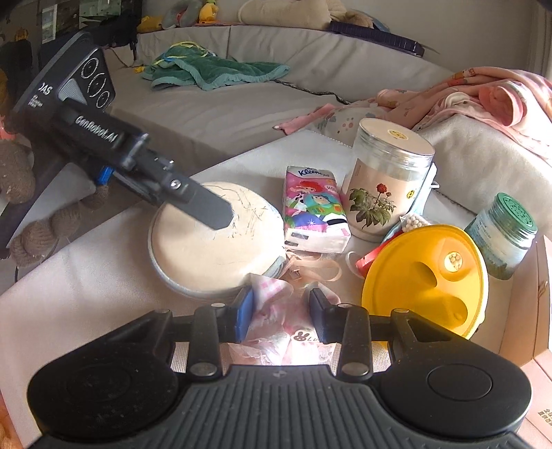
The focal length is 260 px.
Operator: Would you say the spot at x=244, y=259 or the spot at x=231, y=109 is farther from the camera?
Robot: the spot at x=231, y=109
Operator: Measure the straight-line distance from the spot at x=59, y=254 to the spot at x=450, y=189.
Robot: around 18.9 inches
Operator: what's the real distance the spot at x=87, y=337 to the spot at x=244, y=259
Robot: around 5.3 inches
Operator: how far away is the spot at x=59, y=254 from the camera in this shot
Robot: around 7.2 inches
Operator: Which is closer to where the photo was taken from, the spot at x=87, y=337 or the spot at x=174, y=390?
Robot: the spot at x=174, y=390
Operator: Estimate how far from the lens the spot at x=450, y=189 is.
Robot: around 11.9 inches
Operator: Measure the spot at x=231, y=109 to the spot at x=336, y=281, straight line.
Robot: around 24.6 inches
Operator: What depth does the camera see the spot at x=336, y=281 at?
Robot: around 8.0 inches
